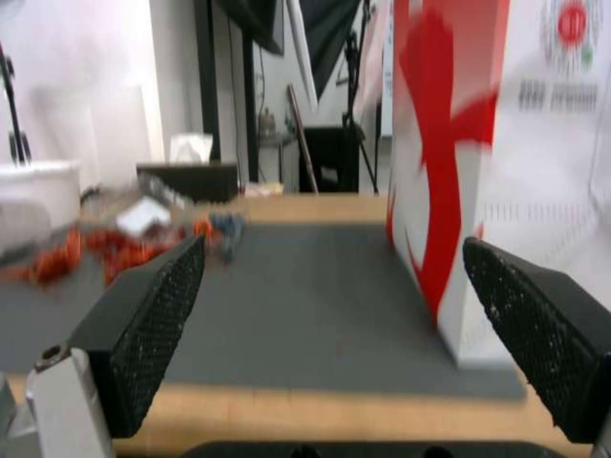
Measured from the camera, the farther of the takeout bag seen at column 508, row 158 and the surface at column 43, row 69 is the surface at column 43, row 69.
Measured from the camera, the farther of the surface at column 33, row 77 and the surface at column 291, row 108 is the surface at column 291, row 108.
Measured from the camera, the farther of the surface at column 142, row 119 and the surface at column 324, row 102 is the surface at column 324, row 102.
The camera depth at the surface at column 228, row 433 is 22 cm.
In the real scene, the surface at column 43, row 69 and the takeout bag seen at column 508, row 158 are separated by 113 cm, point to point.
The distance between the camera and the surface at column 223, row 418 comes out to 22 cm.
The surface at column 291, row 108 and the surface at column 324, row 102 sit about 29 cm from each other.
